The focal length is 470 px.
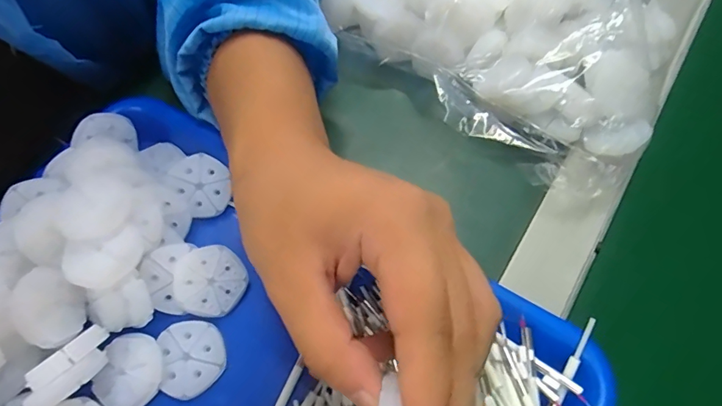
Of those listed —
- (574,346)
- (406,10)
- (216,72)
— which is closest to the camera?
(574,346)

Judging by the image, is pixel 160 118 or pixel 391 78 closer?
pixel 160 118

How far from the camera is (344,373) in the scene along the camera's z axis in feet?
0.551

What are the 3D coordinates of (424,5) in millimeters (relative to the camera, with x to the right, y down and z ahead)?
(42, -132, 313)

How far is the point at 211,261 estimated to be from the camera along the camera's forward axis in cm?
25.8

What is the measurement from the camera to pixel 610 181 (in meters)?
0.285

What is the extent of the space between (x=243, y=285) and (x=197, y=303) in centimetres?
2.6

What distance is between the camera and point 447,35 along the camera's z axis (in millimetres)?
311

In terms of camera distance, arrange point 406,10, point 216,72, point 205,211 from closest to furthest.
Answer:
point 216,72, point 205,211, point 406,10

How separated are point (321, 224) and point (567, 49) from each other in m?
0.206

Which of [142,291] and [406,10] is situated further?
[406,10]

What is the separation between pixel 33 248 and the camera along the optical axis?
246 millimetres

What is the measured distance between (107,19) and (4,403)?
23.0 cm

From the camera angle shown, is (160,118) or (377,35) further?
(377,35)

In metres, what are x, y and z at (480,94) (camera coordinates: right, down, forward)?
(0.079, -0.071, 0.309)

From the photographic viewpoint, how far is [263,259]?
19.1 cm

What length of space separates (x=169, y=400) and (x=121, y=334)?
4.6cm

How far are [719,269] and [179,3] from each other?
48.90 inches

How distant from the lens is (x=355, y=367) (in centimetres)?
16.8

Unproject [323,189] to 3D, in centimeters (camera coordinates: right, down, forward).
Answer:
(-1.5, -0.5, 18.5)

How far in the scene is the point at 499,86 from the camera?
0.302 metres

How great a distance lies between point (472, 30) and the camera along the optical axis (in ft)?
1.038

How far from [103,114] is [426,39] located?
21.0 centimetres
